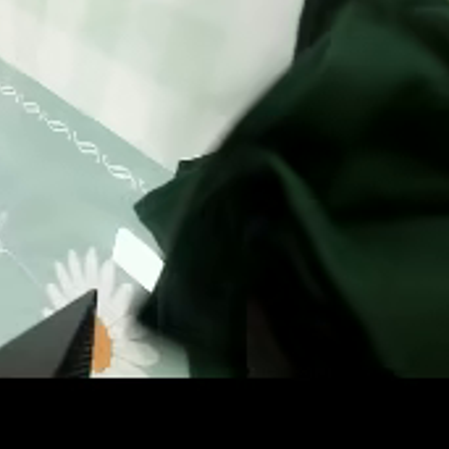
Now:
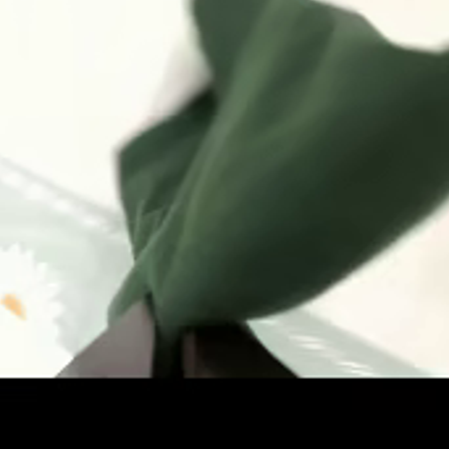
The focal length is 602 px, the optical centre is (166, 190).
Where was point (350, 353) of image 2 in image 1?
out of view
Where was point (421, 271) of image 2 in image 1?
out of view
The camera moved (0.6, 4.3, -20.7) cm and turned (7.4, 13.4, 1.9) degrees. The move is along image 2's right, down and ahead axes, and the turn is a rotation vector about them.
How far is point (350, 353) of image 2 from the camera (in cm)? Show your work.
Match in image 1: out of view, so can't triangulate
Estimated depth: about 39.2 cm
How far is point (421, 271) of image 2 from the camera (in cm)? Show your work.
Match in image 1: out of view, so can't triangulate
Estimated depth: about 36.3 cm
